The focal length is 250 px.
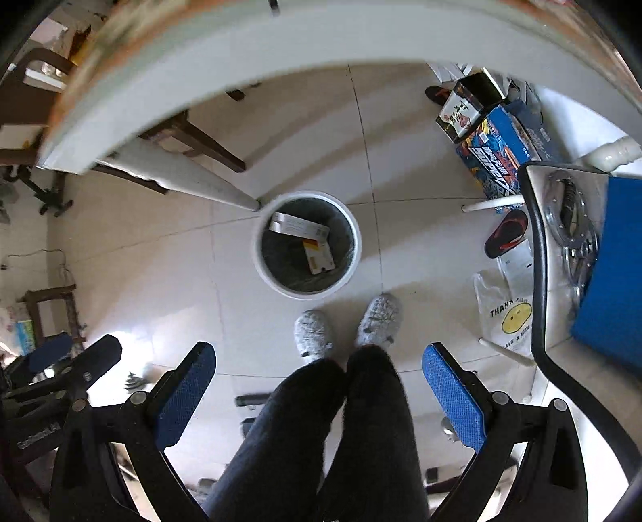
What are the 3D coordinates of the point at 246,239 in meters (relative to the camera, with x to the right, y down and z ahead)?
(-0.256, -0.076, 0.836)

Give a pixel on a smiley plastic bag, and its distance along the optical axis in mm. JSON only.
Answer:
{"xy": [506, 317], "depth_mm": 626}

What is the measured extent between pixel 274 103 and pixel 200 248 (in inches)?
24.53

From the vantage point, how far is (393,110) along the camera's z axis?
0.757 metres

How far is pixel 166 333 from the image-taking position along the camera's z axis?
0.902m

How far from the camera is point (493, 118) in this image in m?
0.455

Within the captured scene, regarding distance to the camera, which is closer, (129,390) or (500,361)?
(500,361)

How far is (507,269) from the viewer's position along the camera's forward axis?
70.3 centimetres

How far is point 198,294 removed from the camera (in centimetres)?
87.0

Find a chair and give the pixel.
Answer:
[538, 281]

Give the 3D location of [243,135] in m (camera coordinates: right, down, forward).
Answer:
(-0.294, -0.484, 0.833)

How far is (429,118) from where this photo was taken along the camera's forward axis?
0.740 metres

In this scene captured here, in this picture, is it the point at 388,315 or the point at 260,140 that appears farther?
the point at 260,140

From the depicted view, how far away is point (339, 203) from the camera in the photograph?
530 mm

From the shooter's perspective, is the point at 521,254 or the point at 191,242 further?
the point at 191,242

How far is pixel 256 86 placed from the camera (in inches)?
32.42

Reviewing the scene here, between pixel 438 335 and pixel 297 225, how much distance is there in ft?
1.928

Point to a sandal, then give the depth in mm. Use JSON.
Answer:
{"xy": [506, 233], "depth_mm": 695}

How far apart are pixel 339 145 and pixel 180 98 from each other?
698 mm

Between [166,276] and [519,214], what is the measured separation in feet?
4.577

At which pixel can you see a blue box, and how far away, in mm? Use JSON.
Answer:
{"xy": [501, 156], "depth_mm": 520}
